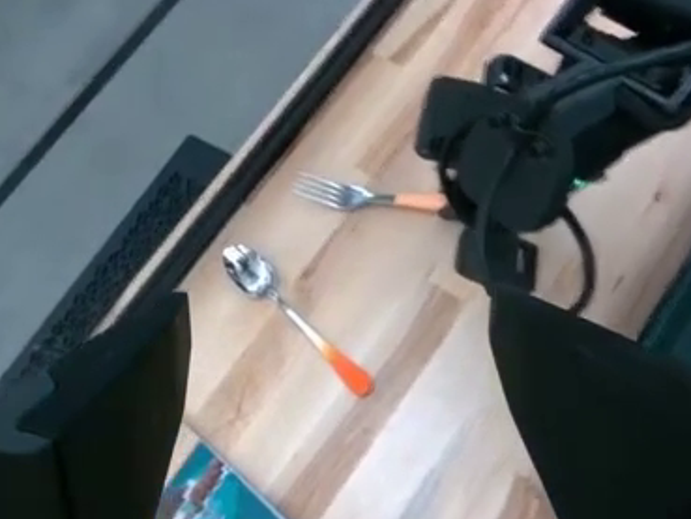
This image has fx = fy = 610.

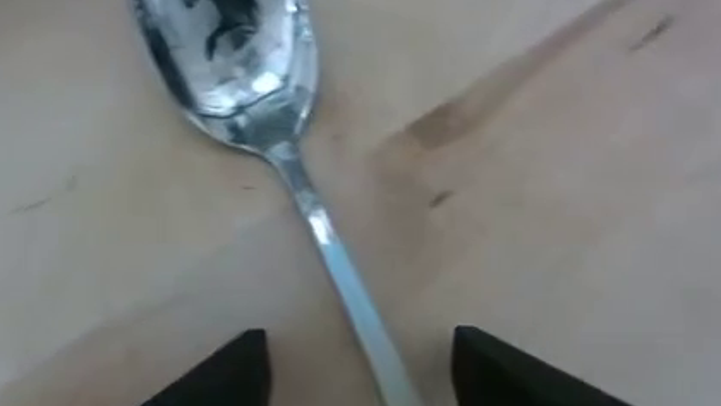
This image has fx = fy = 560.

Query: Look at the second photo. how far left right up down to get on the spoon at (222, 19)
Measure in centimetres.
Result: 3 cm left; 6 cm up
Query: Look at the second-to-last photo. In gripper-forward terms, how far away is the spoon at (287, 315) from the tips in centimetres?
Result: ~36 cm
